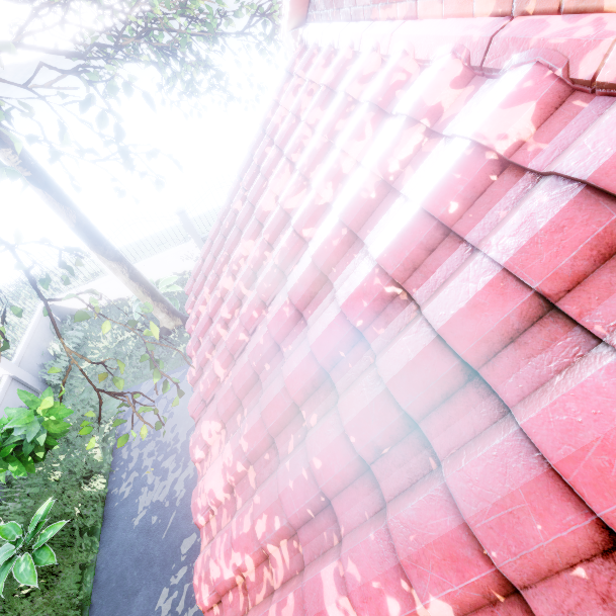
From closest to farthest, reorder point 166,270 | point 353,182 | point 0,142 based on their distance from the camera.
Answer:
point 353,182
point 0,142
point 166,270

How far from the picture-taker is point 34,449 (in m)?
7.41

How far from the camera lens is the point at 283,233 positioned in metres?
3.52

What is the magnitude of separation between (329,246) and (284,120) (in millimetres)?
2736

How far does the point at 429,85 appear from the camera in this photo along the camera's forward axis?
211 cm

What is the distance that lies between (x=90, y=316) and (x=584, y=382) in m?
2.84

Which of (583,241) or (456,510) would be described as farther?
(456,510)

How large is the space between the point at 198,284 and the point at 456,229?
4.77 metres

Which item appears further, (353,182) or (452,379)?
(353,182)

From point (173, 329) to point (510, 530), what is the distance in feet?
36.0

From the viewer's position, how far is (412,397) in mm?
1649

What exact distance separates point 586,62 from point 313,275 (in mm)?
1910

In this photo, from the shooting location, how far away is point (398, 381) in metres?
1.72

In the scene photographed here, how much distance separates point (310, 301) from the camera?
2733mm

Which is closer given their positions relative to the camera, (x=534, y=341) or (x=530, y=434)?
(x=530, y=434)

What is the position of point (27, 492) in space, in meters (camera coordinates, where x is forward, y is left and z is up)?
(7.70, 6.72, -4.40)

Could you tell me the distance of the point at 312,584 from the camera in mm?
1889

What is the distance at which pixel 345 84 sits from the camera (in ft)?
9.85

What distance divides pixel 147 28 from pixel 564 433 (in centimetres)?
716

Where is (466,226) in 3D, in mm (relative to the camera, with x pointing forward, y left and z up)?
(1719, -838, 435)

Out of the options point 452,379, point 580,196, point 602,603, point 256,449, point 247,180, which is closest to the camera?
point 602,603

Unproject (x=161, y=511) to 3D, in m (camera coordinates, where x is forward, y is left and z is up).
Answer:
(6.93, 3.15, -4.35)

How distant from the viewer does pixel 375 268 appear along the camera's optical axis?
6.86ft
